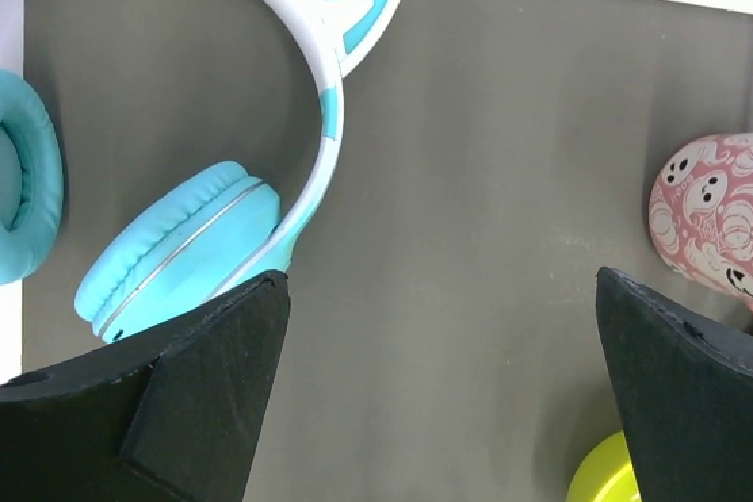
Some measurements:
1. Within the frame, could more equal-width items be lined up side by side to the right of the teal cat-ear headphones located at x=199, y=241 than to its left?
yes
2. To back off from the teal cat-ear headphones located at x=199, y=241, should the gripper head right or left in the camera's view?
right
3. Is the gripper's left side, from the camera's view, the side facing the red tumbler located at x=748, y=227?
no
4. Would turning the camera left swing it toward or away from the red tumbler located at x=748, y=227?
away from
